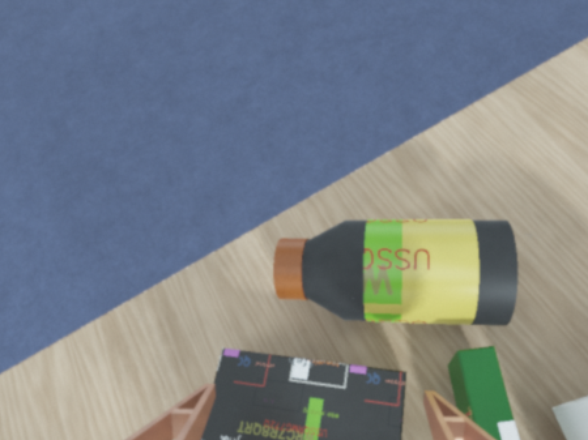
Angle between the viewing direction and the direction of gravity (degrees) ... 31°
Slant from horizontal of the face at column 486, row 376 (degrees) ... 0°
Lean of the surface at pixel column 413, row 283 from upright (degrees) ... 56°
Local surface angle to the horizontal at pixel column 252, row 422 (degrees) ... 0°
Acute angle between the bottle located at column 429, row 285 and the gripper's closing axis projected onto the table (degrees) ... 3°
